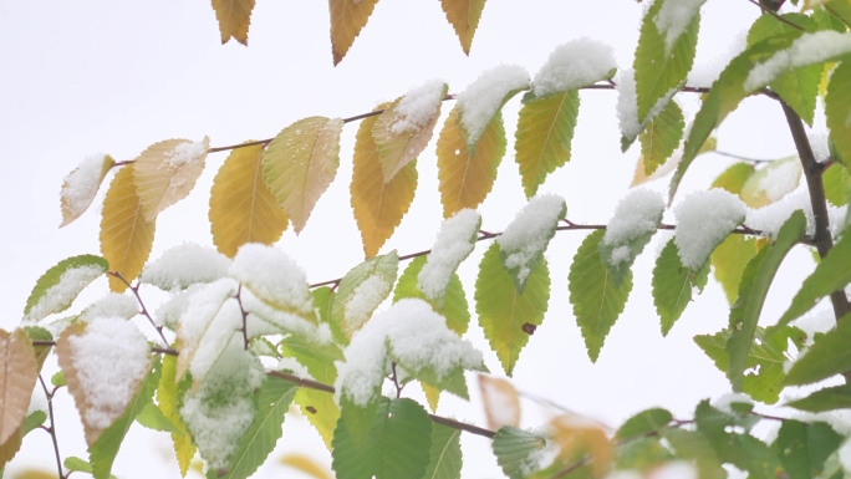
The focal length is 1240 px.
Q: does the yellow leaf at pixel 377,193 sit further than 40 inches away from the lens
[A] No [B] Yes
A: [A]
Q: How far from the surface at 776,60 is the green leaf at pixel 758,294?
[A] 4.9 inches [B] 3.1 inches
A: [B]
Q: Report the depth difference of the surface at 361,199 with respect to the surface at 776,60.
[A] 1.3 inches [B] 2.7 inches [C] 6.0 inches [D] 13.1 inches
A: [C]
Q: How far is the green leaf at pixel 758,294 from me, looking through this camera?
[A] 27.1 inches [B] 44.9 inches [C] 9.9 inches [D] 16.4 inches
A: [D]
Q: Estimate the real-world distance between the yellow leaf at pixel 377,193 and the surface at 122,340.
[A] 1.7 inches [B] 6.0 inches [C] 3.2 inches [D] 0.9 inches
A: [B]
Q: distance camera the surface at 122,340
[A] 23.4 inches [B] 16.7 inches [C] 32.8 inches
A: [B]
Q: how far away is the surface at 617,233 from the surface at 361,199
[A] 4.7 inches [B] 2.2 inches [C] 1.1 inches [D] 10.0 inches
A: [A]
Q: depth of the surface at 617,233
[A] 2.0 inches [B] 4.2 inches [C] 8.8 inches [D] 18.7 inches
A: [D]
